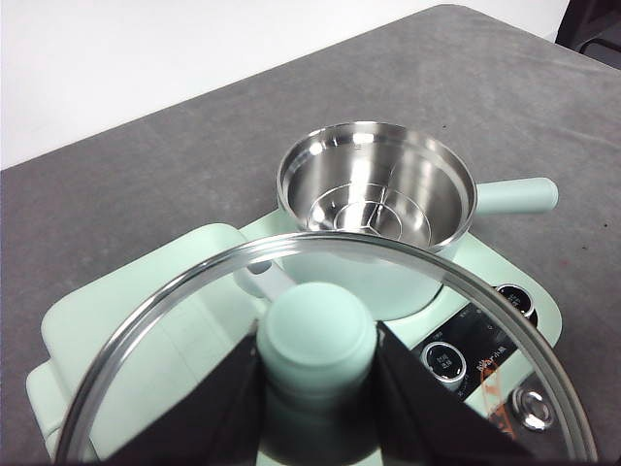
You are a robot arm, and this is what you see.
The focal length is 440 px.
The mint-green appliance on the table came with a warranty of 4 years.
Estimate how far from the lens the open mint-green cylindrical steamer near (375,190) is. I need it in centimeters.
Roughly 41.6 cm
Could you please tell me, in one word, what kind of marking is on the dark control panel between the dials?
Writing
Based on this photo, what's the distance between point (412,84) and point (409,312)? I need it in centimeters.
Roughly 46.8 cm
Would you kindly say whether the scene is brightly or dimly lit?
The scene is brightly lit.
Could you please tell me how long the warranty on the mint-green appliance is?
The warranty is 4 years long.
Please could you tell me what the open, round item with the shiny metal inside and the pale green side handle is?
A cooking pot
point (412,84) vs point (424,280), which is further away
Point (412,84)
